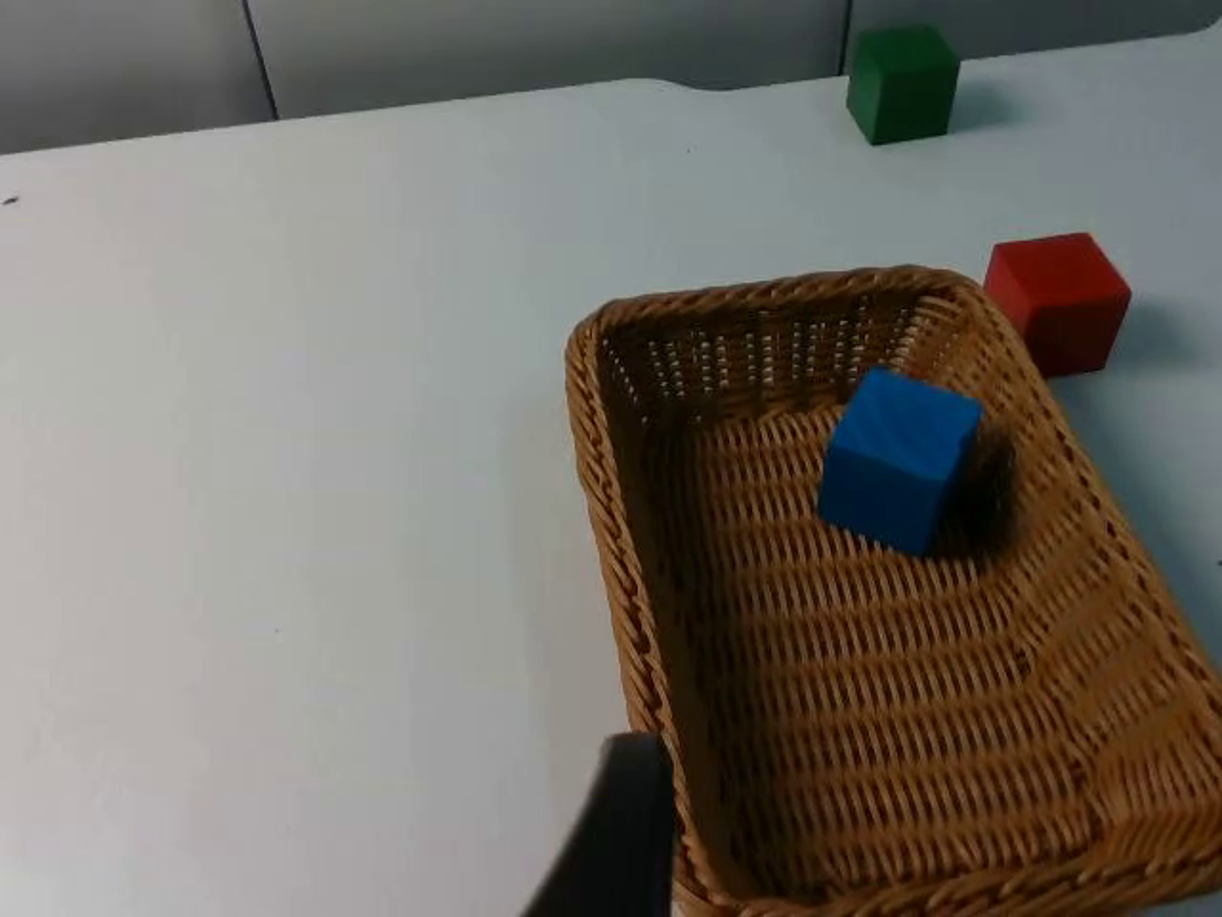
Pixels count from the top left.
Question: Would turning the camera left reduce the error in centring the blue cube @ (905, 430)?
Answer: no

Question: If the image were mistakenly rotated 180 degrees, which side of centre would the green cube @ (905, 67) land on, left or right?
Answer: left

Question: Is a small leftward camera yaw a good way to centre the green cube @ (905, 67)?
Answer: no

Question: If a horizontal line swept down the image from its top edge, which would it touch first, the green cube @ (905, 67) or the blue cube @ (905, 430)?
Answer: the green cube

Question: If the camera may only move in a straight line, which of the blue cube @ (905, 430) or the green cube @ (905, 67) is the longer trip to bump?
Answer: the green cube

